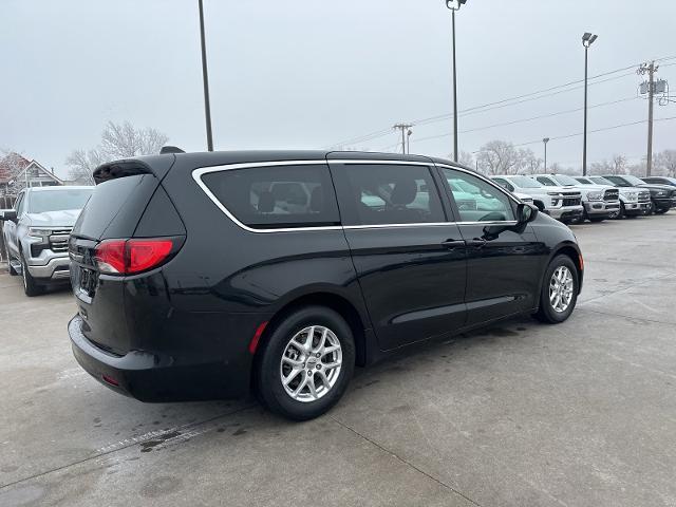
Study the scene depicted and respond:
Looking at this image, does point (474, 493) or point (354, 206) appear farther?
point (354, 206)

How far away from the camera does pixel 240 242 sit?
305 centimetres

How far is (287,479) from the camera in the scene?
2736 mm

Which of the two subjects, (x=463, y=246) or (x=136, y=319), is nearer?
(x=136, y=319)

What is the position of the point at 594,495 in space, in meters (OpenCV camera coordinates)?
(1.23, 1.16, 2.48)

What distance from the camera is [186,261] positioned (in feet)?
9.48

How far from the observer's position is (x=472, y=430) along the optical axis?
10.4 ft

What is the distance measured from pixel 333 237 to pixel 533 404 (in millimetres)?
1763

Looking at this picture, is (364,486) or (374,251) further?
(374,251)

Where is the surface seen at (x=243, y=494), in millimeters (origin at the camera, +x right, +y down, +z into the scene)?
(-478, 1220, 2609)

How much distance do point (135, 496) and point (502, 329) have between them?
3859 mm

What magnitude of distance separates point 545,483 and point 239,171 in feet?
8.01

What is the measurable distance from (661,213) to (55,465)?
85.3 feet

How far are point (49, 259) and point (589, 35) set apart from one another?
101 ft

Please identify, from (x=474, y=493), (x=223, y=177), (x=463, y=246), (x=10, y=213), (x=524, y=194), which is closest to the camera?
(x=474, y=493)

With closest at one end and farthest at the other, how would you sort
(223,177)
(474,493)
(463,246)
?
(474,493) → (223,177) → (463,246)

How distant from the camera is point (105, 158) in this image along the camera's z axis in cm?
5119

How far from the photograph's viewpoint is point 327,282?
10.9ft

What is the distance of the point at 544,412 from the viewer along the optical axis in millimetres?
3363

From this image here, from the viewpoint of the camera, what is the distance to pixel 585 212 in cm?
1778

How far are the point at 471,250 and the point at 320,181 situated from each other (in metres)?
1.50

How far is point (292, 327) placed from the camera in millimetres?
3213

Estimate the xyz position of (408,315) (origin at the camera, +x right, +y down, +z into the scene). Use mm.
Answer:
(524, 461, 3850)
